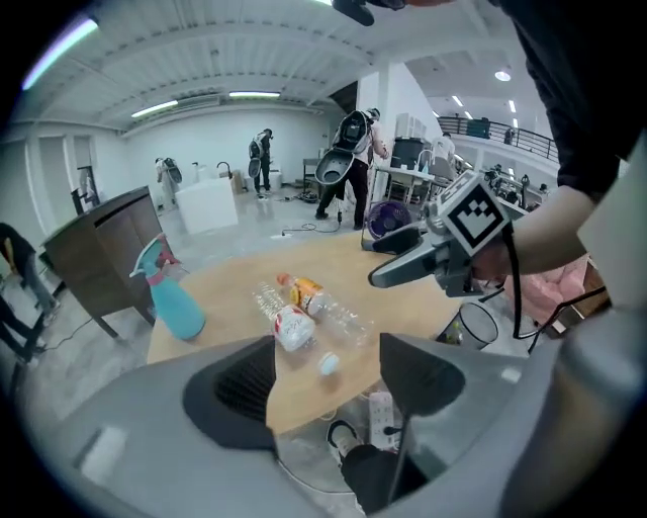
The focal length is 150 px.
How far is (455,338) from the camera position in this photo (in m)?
0.53

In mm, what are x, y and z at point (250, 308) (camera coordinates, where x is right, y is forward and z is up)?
(-172, 324, -107)

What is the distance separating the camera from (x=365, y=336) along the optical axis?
281 millimetres

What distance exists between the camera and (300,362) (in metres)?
0.23

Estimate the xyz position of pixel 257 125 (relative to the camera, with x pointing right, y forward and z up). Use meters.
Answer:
(-1.990, 3.393, 4.003)

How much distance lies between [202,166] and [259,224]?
3.75 m

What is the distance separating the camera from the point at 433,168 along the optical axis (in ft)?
5.38

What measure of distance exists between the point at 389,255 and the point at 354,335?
14.02 inches

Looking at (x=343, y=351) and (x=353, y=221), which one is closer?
(x=343, y=351)

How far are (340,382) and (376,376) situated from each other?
0.206 feet

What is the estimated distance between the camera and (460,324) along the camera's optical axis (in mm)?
514

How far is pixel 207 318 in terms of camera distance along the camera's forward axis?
0.938ft

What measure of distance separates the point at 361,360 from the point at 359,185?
5.962 ft

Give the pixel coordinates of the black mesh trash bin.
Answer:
[477,324]

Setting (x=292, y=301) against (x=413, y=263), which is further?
(x=292, y=301)

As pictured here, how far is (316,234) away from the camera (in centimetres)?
170.6

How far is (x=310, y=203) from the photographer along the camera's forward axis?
282.2 centimetres

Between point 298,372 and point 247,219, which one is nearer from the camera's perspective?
point 298,372
